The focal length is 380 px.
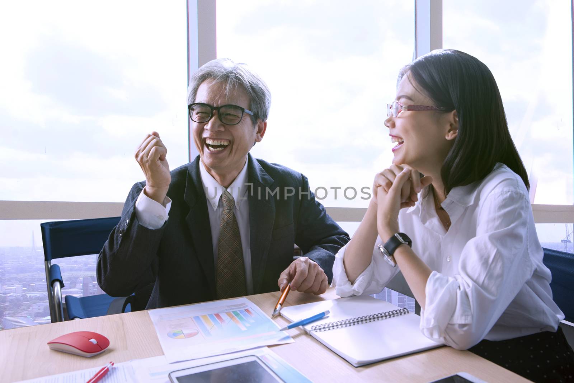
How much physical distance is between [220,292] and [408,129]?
0.88 meters

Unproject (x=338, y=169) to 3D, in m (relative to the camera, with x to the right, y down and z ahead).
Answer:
(0.38, -0.16, 2.81)

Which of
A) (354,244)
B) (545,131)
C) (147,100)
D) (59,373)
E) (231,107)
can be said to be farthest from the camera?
(545,131)

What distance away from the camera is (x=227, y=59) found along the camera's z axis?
161 centimetres

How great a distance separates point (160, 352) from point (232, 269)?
0.63m

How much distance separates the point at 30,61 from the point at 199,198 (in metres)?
1.56

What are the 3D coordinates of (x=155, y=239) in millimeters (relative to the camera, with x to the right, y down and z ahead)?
(-428, 158, 1231)

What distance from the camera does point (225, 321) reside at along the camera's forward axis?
38.1 inches

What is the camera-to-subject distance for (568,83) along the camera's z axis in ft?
11.2

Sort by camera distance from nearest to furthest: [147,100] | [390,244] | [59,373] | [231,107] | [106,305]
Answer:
[59,373]
[390,244]
[231,107]
[106,305]
[147,100]

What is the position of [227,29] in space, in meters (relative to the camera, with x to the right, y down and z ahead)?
(-0.40, -1.07, 2.51)

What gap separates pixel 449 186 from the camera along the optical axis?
119cm

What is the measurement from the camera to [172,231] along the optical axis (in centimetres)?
139

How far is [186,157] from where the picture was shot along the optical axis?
250cm

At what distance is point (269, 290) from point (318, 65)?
1.84 m

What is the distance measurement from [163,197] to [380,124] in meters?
2.10

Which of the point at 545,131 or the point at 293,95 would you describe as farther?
the point at 545,131

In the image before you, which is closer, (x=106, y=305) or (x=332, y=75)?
(x=106, y=305)

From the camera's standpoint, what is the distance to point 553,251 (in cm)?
125

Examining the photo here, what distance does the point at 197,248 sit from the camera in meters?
1.39

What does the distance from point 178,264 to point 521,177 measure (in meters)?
1.18

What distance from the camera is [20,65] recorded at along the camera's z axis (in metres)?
2.18

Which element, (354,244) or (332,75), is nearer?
(354,244)
